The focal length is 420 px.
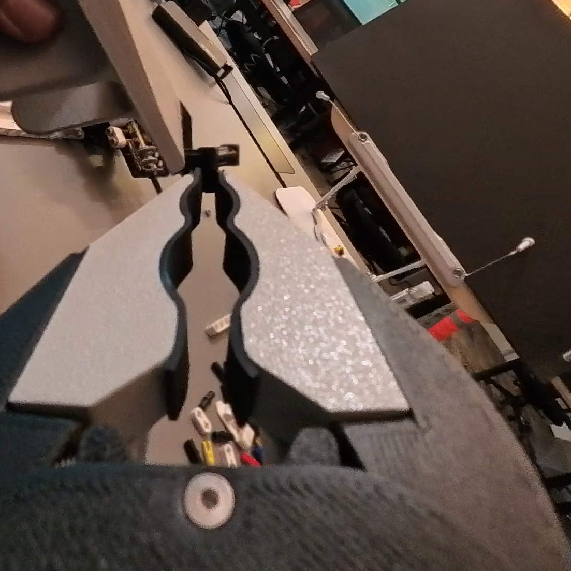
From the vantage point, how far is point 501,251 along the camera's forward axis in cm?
52.8

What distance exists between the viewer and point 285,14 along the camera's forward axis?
75.49 inches

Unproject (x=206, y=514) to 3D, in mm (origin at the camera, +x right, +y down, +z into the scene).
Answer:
(-11, 28, 57)

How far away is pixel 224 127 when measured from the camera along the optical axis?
1.826 ft

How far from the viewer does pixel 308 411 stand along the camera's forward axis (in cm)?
7.1

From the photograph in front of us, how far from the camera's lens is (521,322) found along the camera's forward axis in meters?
0.530

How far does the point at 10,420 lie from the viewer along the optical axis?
60 mm

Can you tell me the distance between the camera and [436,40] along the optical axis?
0.530m

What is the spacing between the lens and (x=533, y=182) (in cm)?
52.8

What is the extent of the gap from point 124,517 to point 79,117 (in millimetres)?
144

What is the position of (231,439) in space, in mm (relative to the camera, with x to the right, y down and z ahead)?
(-39, 93, 283)

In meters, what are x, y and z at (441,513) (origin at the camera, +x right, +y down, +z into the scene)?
(0.017, 0.025, 0.059)

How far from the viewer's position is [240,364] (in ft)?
0.245
